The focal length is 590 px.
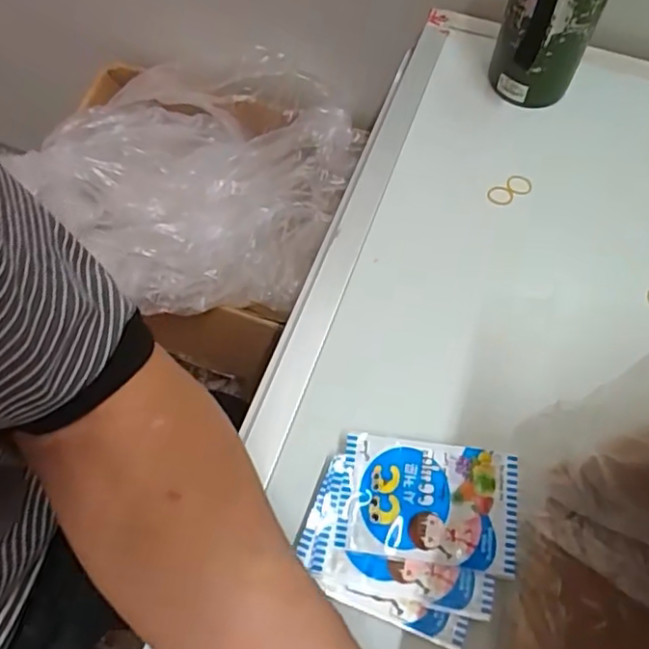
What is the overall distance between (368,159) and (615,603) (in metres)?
0.363

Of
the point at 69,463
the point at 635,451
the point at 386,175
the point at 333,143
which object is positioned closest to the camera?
the point at 635,451

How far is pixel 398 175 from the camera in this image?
0.491 metres

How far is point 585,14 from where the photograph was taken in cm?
42.1

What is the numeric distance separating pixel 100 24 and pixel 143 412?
63.4 centimetres

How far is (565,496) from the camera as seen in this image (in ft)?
1.075

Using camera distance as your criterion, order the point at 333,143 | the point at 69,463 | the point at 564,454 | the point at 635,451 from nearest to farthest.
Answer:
the point at 635,451
the point at 69,463
the point at 564,454
the point at 333,143

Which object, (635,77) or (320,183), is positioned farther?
(320,183)

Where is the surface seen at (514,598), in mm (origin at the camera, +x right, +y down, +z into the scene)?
(106, 150, 338)

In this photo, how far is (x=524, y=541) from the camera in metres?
0.346

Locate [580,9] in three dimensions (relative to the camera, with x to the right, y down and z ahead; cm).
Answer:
(19.5, -24.1, 41.4)

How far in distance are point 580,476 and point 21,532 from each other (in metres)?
0.304

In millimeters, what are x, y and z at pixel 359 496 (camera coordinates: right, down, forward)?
(22, 101, 367)

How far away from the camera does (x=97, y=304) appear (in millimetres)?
300

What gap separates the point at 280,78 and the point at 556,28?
14.03 inches

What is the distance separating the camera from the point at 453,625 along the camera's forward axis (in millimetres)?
340

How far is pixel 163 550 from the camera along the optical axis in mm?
276

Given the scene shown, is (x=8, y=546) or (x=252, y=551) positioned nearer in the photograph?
(x=252, y=551)

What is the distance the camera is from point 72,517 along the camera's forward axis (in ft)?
0.965

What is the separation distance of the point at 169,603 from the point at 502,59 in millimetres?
466

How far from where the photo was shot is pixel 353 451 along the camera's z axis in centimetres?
37.3

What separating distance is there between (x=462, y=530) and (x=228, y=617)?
150 mm

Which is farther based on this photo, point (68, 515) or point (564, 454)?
point (564, 454)
